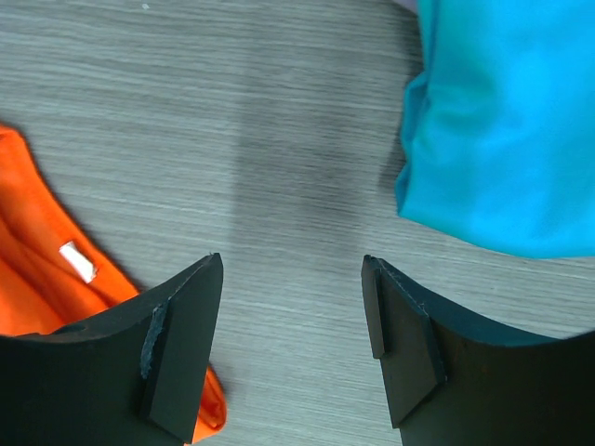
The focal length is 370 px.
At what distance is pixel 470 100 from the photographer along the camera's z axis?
152mm

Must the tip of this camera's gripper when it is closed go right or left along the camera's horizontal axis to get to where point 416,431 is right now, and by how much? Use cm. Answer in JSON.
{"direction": "right", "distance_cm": 3.2}

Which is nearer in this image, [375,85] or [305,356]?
[375,85]

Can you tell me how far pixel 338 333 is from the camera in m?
0.22

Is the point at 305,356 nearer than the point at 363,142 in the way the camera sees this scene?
No

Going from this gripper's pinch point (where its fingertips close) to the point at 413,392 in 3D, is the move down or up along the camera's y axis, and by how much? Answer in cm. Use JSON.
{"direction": "down", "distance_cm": 2.5}

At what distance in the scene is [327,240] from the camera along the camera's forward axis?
0.672 feet

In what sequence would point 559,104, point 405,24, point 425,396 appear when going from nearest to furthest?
point 425,396 → point 559,104 → point 405,24

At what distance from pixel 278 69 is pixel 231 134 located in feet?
0.14

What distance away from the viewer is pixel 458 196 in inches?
6.54

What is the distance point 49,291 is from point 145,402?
0.18 m

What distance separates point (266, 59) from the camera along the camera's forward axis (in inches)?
7.39

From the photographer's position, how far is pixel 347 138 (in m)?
0.19

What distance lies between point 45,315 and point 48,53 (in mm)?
147

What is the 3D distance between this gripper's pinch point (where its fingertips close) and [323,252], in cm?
6.0

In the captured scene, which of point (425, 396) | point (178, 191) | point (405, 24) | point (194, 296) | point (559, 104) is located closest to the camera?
point (425, 396)

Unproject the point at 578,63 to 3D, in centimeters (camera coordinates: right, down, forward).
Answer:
(10.7, -6.1, 13.7)

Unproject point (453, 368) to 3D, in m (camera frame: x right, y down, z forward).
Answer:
(0.029, 0.028, 0.068)

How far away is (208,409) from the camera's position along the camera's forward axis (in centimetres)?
22.7

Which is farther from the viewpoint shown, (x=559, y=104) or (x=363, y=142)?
(x=363, y=142)

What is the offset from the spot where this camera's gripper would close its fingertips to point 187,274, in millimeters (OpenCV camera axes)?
(-34, -1, -31)

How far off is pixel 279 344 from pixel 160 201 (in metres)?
0.11

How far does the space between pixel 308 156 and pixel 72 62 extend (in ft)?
0.46

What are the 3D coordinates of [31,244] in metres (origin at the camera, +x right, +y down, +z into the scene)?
(-0.158, 0.013, 0.213)

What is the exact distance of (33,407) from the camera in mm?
50

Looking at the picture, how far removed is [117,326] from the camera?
0.249 ft
